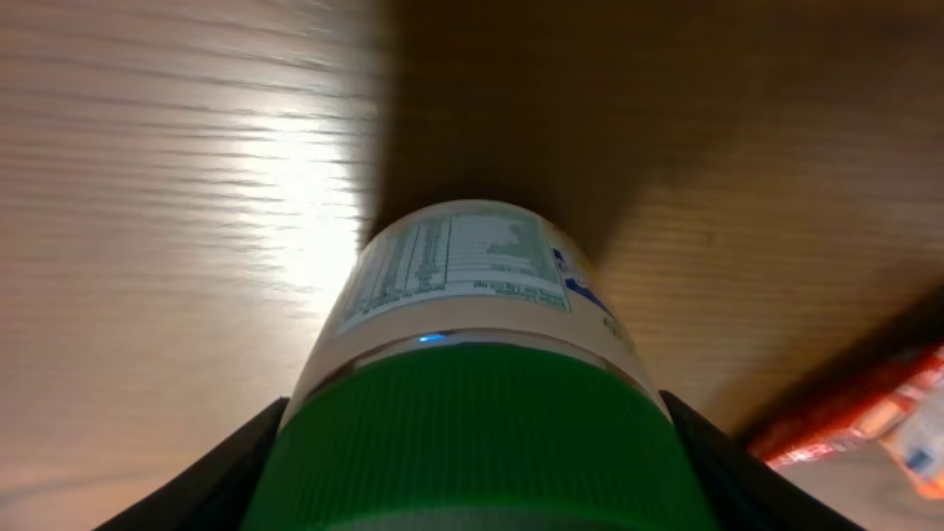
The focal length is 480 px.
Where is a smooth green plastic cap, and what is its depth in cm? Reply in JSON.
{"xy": [487, 435], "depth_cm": 5.0}
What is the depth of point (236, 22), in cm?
9.6
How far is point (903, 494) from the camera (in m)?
0.24
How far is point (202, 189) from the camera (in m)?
0.12
